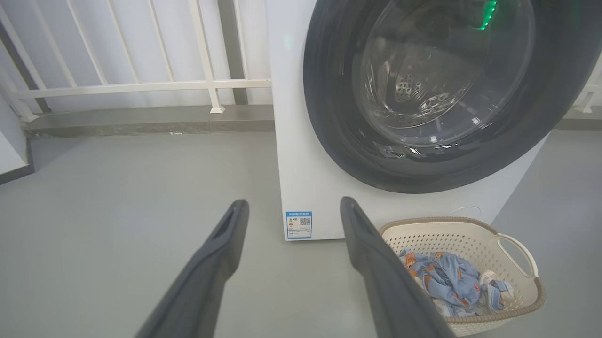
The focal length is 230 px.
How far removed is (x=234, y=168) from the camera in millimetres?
939

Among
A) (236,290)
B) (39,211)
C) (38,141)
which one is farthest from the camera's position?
(38,141)

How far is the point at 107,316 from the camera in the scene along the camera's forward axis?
18.64 inches

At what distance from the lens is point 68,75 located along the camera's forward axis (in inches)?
41.10

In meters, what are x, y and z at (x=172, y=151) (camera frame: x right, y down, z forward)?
(-0.575, -0.054, 1.054)

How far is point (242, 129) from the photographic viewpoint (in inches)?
46.41

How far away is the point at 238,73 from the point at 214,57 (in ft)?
0.42

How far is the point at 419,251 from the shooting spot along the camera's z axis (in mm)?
565

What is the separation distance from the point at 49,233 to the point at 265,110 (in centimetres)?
93.5

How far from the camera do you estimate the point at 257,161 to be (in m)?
0.98

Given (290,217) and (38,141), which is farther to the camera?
(38,141)

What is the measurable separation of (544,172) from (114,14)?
1897 millimetres

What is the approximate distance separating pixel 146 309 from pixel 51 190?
27.44 inches

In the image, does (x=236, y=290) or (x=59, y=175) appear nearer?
(x=236, y=290)

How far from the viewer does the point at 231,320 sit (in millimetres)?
475

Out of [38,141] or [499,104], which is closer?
[499,104]

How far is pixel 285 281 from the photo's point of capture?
1.792ft

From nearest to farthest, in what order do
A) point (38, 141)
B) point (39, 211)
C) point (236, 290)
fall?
point (236, 290), point (39, 211), point (38, 141)

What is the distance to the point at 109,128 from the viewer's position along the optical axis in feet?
3.70

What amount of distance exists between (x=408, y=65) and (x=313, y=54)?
0.674 ft

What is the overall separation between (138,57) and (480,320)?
56.80 inches

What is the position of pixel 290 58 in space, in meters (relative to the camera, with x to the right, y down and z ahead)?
(-0.014, -0.171, 0.375)

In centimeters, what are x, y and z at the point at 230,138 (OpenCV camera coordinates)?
(-34.1, -12.5, 115.9)
